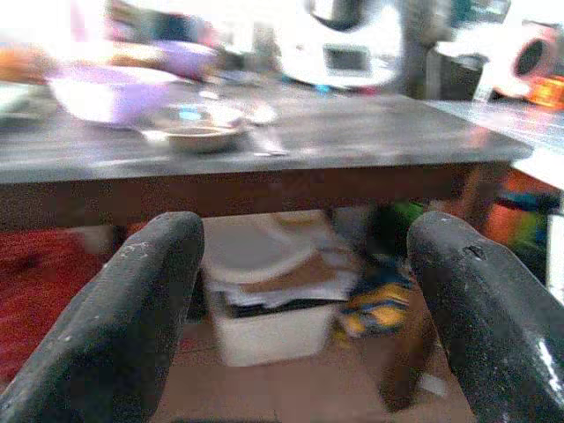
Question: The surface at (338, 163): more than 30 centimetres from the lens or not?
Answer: Yes

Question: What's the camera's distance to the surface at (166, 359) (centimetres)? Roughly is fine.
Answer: 7 centimetres

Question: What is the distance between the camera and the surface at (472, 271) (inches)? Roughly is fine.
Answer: 3 inches

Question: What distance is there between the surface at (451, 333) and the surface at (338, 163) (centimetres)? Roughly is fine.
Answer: 37 centimetres

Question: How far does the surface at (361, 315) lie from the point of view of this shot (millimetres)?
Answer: 1008 millimetres

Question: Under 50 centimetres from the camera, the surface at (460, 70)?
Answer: No

